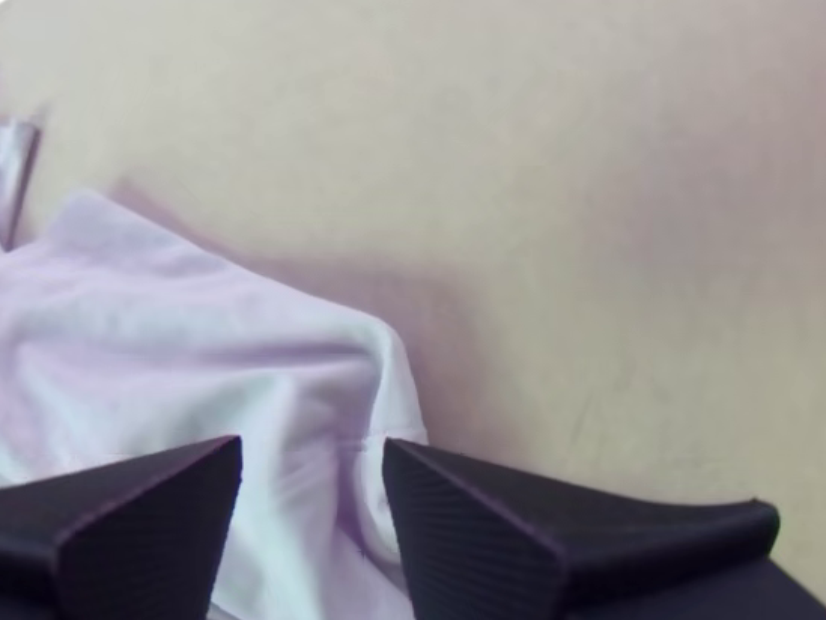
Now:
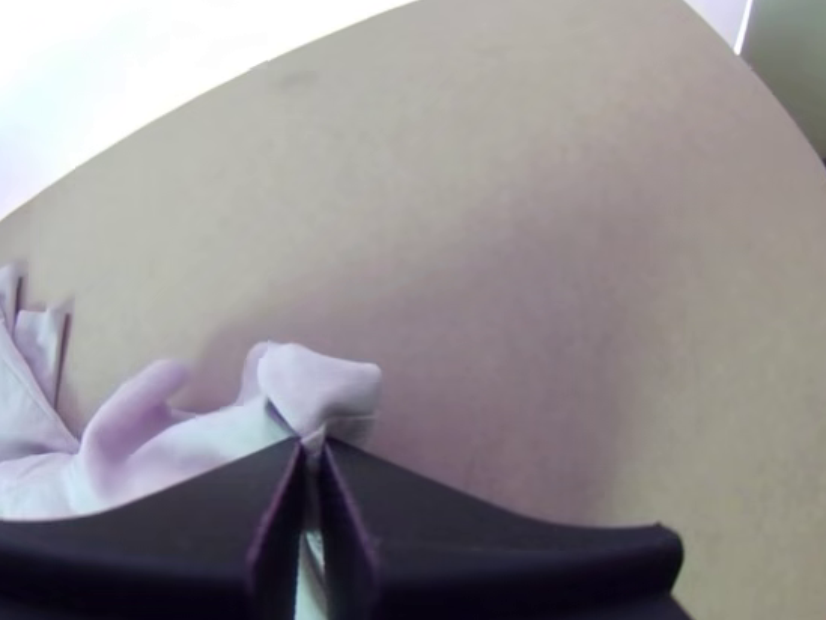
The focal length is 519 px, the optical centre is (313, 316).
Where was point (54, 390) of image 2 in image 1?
[10, 224]
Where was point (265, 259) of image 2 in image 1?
[325, 74]
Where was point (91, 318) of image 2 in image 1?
[67, 133]
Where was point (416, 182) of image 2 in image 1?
[542, 21]
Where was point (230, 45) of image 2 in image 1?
out of view
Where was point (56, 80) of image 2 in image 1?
out of view
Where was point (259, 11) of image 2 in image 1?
out of view
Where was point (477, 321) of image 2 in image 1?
[615, 213]
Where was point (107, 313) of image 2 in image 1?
[90, 128]
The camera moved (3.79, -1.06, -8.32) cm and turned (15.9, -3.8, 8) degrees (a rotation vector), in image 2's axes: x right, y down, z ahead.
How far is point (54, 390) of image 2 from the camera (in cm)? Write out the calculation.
In image 1: (10, 224)
Lens distortion: too large to triangulate
Estimated depth: about 34.2 cm
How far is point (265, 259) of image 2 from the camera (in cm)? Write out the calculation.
In image 1: (325, 74)
Lens distortion: too large to triangulate
Estimated depth: about 31.0 cm
